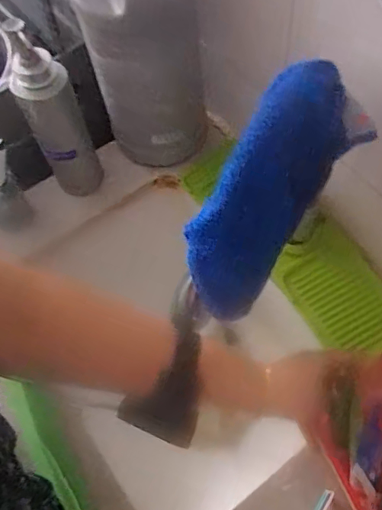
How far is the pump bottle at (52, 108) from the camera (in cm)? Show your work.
Edges: (7, 20), (95, 192)
True span ≈ 23.9 cm
Span in the image = √((95 − 7)² + (192 − 20)²) = 193 px
Focal length ≈ 480 px
Distance from the camera = focal length × true span ÷ span in the image = 480 × 23.9 ÷ 193 = 59.4 cm
